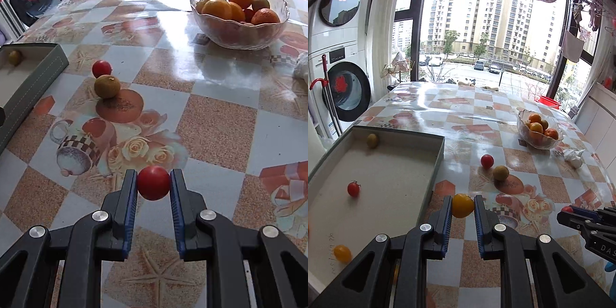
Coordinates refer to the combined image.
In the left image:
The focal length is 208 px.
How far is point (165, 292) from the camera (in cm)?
10.8
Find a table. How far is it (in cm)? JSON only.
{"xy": [225, 123], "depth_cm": 17.2}
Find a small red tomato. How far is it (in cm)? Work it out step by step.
Pixel: (153, 182)
Edges: (153, 165), (153, 201)
Size in the image = 201 - 165 = 36 px
Physical size ≈ 2.0 cm
Depth = focal length * physical size / size in the image = 208 * 2.0 / 36 = 11.6 cm
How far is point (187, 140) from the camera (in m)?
0.171
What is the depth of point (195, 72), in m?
0.211
